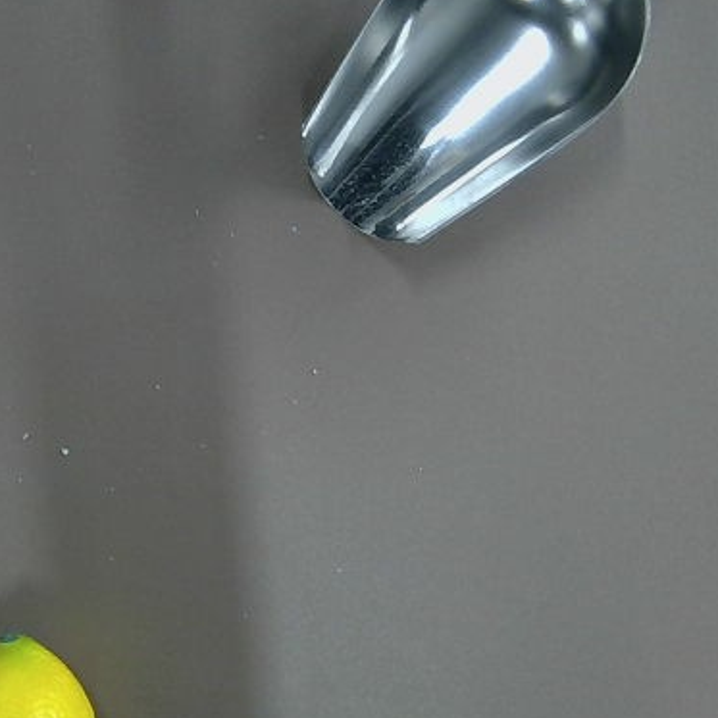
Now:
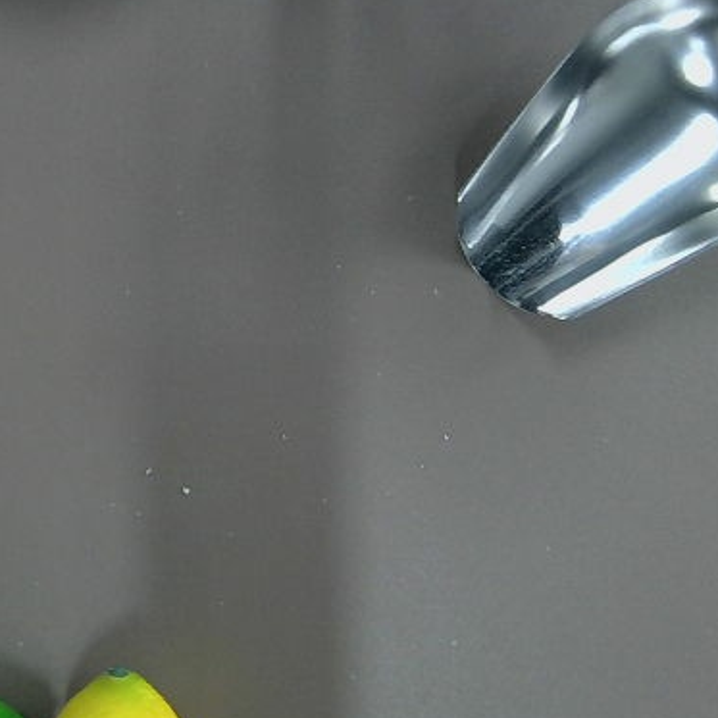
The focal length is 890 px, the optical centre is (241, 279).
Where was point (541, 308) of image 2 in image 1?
[394, 234]
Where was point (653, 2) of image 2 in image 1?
out of view
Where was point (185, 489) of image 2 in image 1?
[64, 450]
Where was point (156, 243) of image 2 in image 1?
[12, 205]
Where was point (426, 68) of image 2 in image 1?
[265, 4]
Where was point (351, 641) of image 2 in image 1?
[241, 580]
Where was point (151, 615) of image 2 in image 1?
[41, 578]
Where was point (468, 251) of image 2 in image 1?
[320, 182]
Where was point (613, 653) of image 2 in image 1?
[491, 561]
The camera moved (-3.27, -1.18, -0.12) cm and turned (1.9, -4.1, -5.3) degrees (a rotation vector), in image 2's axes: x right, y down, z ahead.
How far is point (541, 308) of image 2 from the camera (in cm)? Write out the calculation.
Same point in image 1: (394, 234)
Lens distortion: small
With the camera's turn undone = (394, 234) rotated by (-1.9, 4.1, 5.3) degrees = (462, 281)
Shift in x = 462 − 541 = -79 px
Pixels from centre = 462 − 241 = 221 px
Depth = (focal length × move right − pixels from centre × move ahead) / shift = (890 × (-3.27) − 221 × (-0.12)) / (-79) = (-2910.3 − (-26.52)) / (-79) = -2883.78 / (-79) = 36.5 cm
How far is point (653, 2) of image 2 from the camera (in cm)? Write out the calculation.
Same point in image 1: out of view, so can't triangulate
Estimated depth ≈ 35.2 cm
